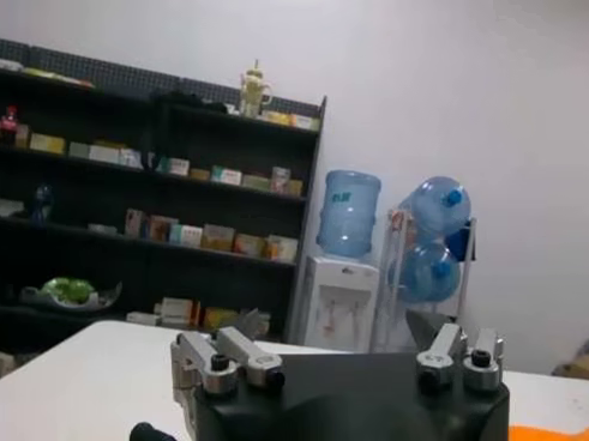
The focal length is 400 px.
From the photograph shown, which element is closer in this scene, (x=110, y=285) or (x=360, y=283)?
(x=360, y=283)

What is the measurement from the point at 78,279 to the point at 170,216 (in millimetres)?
506

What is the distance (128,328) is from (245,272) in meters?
1.360

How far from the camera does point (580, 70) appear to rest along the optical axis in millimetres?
2240

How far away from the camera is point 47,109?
6.620 ft

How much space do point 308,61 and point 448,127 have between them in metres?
0.853

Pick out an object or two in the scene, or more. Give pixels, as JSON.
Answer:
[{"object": "orange shirt", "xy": [580, 432]}]

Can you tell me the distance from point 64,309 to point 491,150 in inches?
90.58

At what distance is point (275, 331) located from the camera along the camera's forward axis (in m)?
2.025

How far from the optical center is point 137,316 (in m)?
1.813

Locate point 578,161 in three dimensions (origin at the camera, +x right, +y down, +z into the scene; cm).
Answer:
(167.9, -35.0, 223.6)

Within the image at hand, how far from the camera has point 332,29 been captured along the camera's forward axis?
7.039 feet

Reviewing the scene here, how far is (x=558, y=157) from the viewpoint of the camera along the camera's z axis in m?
2.227

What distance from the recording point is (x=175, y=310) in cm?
191.0

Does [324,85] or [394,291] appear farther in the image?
[324,85]

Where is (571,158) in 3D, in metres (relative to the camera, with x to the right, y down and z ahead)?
(1.632, -0.363, 2.232)

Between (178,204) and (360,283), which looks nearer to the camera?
(360,283)

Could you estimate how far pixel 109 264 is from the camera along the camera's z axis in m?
2.006
